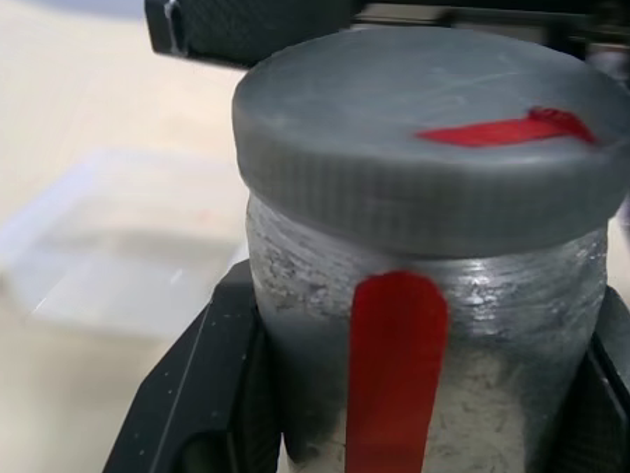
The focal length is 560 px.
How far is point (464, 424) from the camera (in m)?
0.063
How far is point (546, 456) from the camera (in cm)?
7.5
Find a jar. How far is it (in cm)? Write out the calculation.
Pixel: (423, 428)
Endpoints: (256, 297), (602, 297)
Size in the image = 602 - 256 = 346 px
Actual size ~ 4.1 cm
Distance = focal length * actual size / size in the image = 560 * 4.1 / 346 = 6.6 cm
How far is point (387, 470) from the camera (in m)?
0.067
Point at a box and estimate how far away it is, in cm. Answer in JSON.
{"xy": [122, 244], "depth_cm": 29.4}
